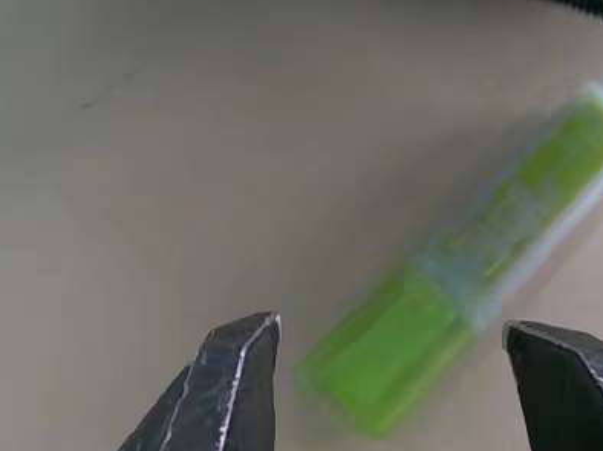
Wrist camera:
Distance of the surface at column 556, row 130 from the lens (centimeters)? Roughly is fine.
It's 15 centimeters away.
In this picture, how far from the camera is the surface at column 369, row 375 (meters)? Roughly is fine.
The camera is 0.13 meters from the surface at column 369, row 375.
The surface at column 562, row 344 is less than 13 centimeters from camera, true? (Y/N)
Y
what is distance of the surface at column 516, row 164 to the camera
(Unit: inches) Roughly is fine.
Estimated at 6 inches.
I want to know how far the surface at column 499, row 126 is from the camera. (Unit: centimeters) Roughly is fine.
Approximately 17 centimeters.
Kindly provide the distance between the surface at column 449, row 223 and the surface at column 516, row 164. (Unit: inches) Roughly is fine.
1 inch or so.
